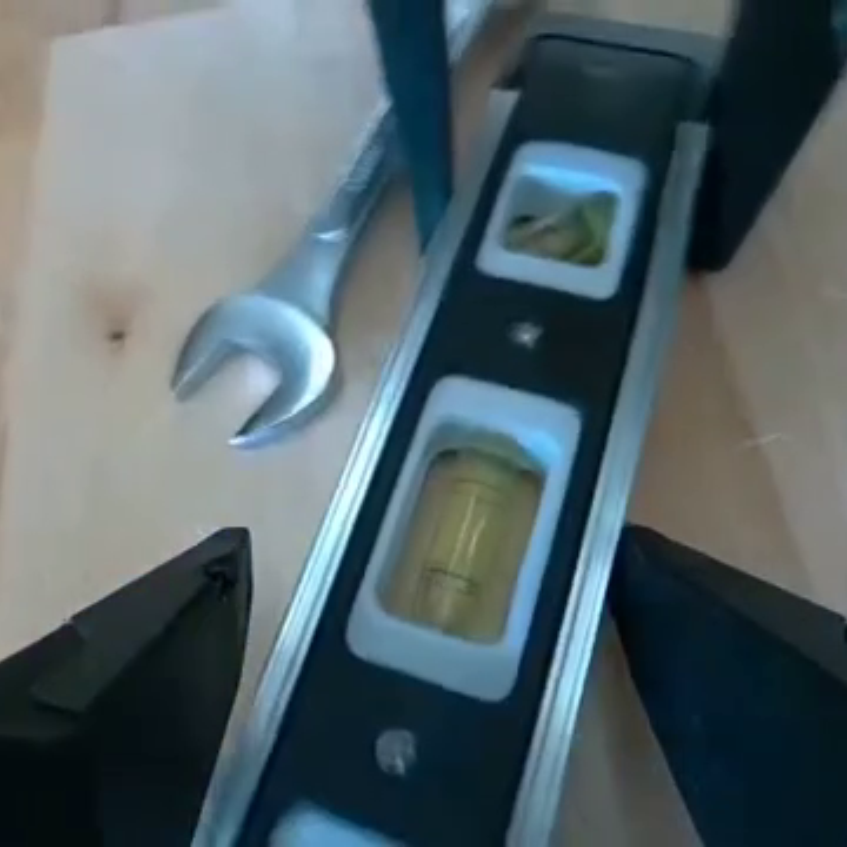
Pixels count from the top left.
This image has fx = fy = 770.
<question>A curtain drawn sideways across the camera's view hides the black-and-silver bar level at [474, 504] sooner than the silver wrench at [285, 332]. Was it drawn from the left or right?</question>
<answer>right</answer>
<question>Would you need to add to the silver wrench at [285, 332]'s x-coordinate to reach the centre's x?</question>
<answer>yes</answer>
